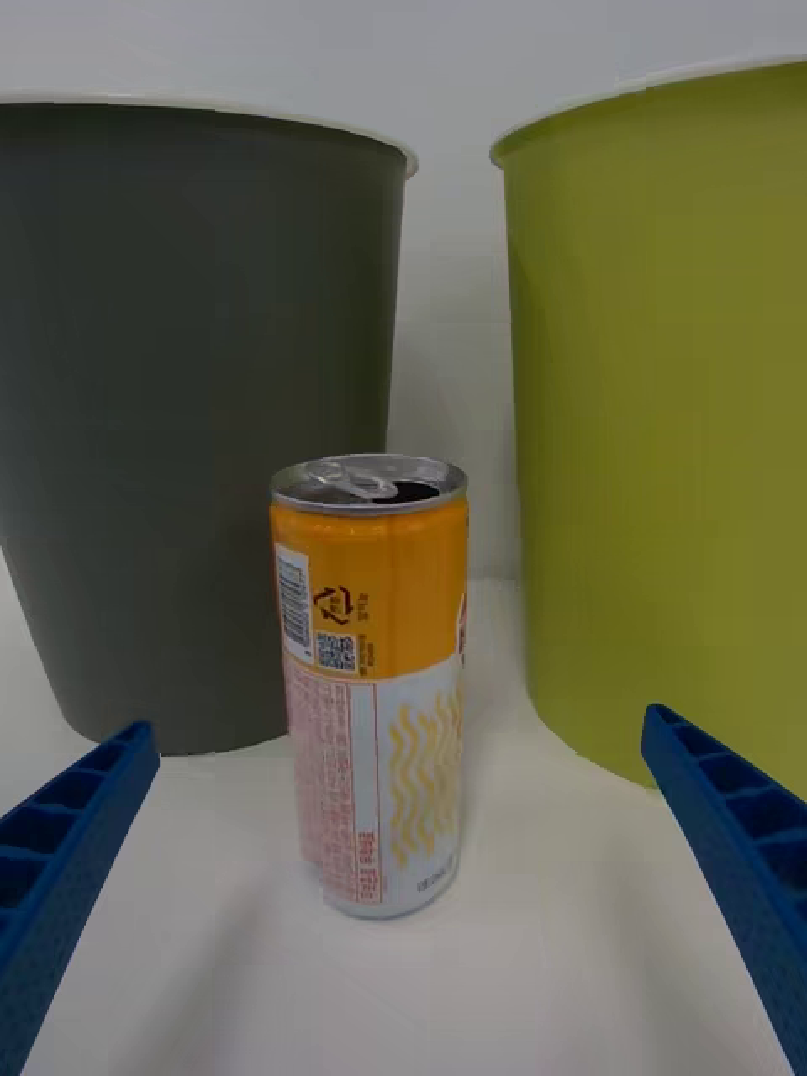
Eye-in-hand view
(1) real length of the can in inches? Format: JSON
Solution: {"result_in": 5.6}
